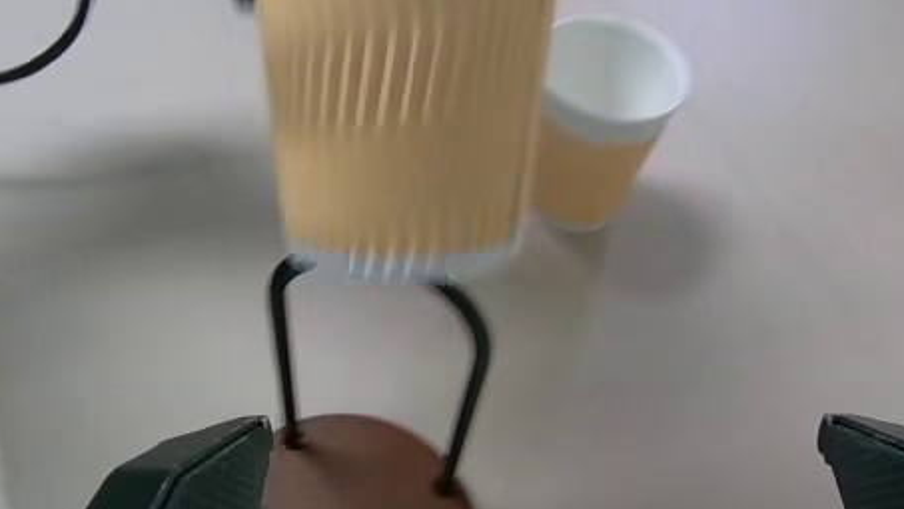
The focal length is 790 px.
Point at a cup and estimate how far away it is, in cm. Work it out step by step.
Position in the image: (617, 84)
Edge pixels: (602, 223), (625, 19)
Apparent size = sqrt((625 - 602)^2 + (223 - 19)^2) = 205 px
True size: about 9.5 cm
Distance = focal length * true size / apparent size = 790 * 9.5 / 205 = 36.6 cm
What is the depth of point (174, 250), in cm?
36.4
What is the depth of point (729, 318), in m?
0.386
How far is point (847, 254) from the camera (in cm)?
42.0
